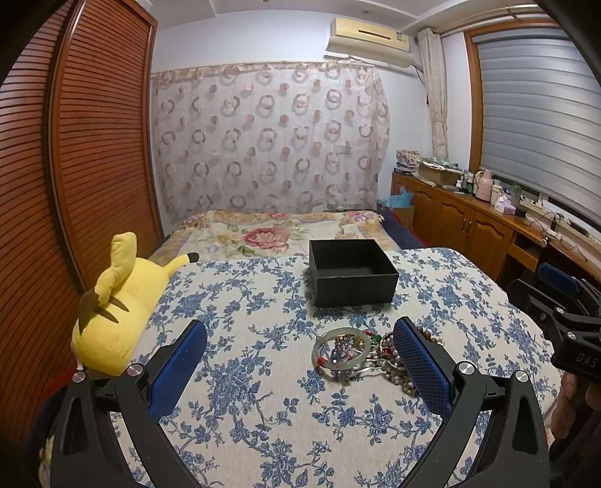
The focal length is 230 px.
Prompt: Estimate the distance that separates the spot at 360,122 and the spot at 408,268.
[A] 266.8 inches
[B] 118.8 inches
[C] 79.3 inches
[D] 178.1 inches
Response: C

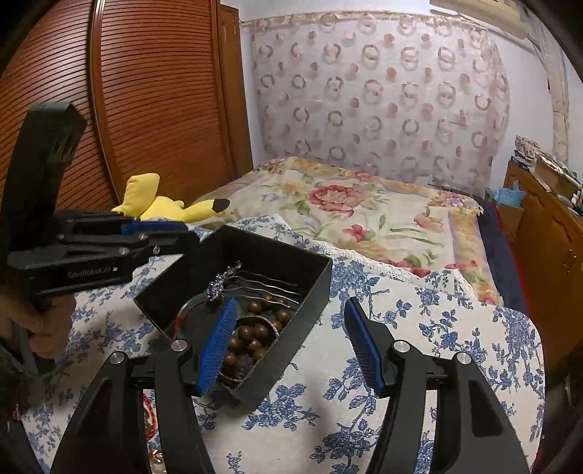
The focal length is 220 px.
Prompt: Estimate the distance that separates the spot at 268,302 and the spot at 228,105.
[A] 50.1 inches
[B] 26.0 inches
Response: A

